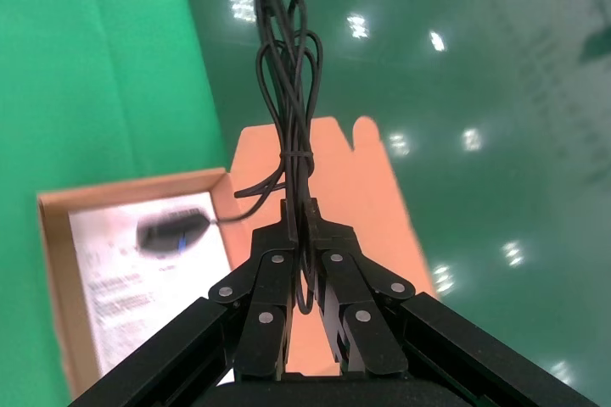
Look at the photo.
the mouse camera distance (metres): 0.375
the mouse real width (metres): 0.042
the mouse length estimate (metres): 0.074
